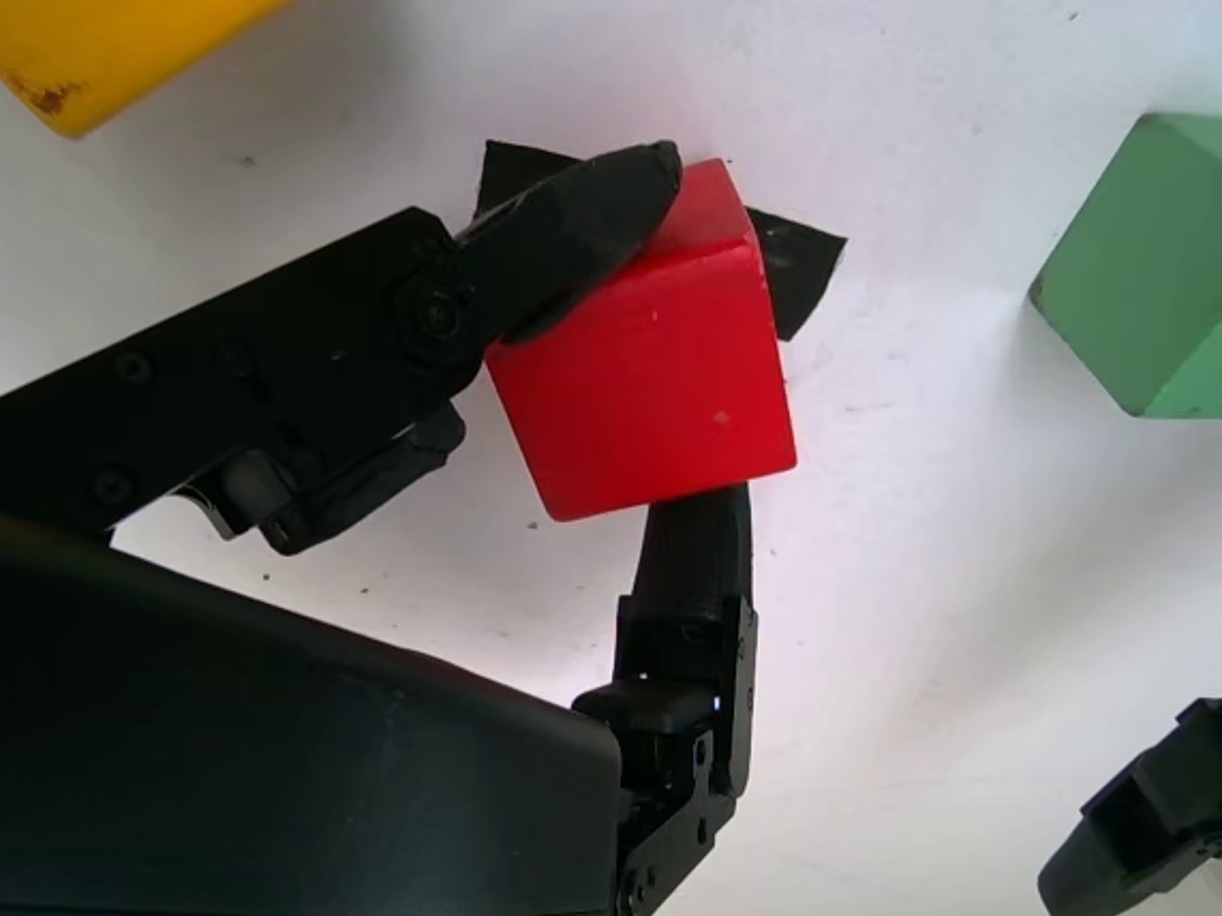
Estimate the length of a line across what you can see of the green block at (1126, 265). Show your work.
Physical span ≈ 5.7 cm
Opposite edges: (1126, 140), (1126, 409)
Apparent span = 409 - 140 = 269 px
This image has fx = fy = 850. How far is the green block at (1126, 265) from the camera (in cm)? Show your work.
Distance = focal length * physical span / apparent span = 850 * 5.7 / 269 = 18.0 cm
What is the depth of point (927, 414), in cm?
23.9
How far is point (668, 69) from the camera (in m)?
0.159
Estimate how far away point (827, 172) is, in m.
0.179
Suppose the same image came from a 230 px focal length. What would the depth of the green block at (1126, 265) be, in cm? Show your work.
Distance = focal length * physical span / apparent span = 230 * 5.7 / 269 = 4.9 cm
